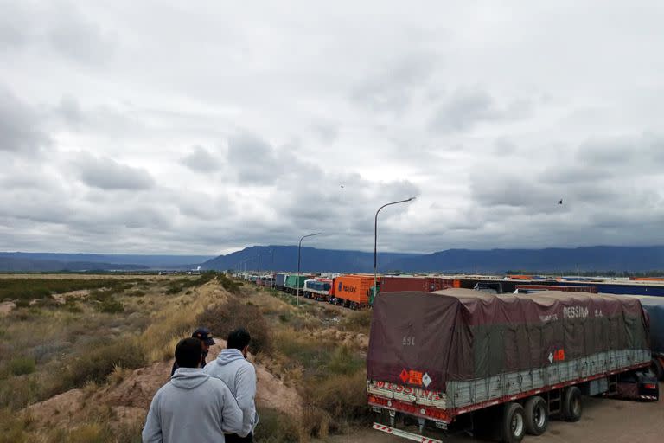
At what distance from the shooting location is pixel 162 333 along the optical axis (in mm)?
17109

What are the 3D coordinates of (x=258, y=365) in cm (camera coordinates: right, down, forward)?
(-222, 437, 1406)

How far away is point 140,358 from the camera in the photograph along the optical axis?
13.9 m

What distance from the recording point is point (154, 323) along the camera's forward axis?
2359 cm

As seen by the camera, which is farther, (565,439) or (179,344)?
(565,439)

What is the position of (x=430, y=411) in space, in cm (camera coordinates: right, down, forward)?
(196, 375, 916)

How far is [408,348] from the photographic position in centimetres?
997

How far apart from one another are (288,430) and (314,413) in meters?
1.07

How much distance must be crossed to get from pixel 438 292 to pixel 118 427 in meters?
7.24

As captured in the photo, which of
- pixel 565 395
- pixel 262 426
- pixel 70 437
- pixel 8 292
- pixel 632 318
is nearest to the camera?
pixel 70 437

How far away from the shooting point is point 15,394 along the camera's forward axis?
1240 centimetres

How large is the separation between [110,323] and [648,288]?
35143 millimetres

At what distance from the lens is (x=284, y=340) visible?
71.3 feet

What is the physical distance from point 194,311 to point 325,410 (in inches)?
452

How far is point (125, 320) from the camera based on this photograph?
1182 inches

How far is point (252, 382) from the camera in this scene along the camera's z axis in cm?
562

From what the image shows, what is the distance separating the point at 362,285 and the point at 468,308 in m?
44.6

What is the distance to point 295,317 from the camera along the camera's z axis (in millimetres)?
35906

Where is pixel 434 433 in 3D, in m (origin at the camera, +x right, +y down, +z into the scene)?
(2.49, 5.15, 11.25)

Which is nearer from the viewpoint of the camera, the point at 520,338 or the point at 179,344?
the point at 179,344

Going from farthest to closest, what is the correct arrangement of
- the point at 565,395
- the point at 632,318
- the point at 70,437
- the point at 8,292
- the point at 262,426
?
the point at 8,292, the point at 632,318, the point at 565,395, the point at 262,426, the point at 70,437

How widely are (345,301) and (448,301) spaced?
5078 cm

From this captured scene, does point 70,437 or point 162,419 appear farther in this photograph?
point 70,437
